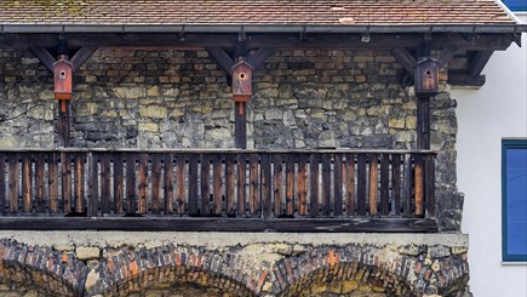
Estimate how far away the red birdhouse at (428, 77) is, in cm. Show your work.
Opposite edges: (427, 58), (425, 96)
Actual size ≈ 38.1 cm
Size in the image = √((427 - 425)² + (96 - 58)²) = 38 px
Focal length ≈ 1890 px
Distance = focal length · actual size / size in the image = 1890 · 38.1 / 38 = 1895.0 cm
